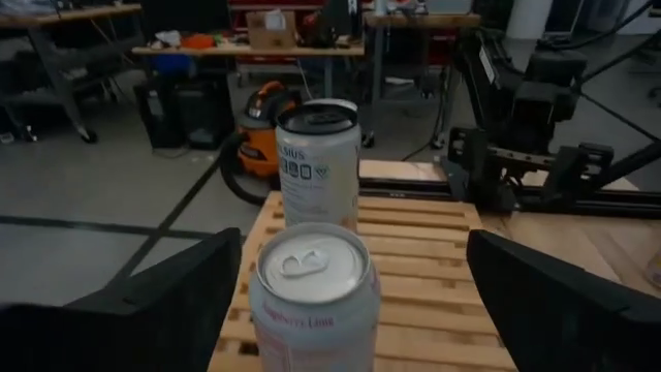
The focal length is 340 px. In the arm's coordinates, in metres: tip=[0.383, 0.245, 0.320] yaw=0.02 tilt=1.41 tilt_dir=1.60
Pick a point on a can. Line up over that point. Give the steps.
Can: at (315, 287)
Spot straight below the gripper: below the picture
Error right in the picture ≈ -0.020 m
Error up in the picture ≈ 0.021 m
Picture right, in the arm's axes = (cos(yaw), sin(yaw)) = (cos(0.02), sin(0.02)) = (1.000, 0.020)
Picture up, in the arm's axes = (-sin(yaw), cos(yaw)) = (-0.020, 1.000)
Move = error right · picture right + error up · picture up = -0.020 · (1.000, 0.020) + 0.021 · (-0.020, 1.000) = (-0.020, 0.021) m
Goal = tip + move = (0.383, 0.245) + (-0.020, 0.021) = (0.363, 0.266) m
Distance to move = √((-0.020)² + 0.021²) = 0.029 m
Already lined up (within 0.02 m)? 0.029 ≥ 0.02, so no
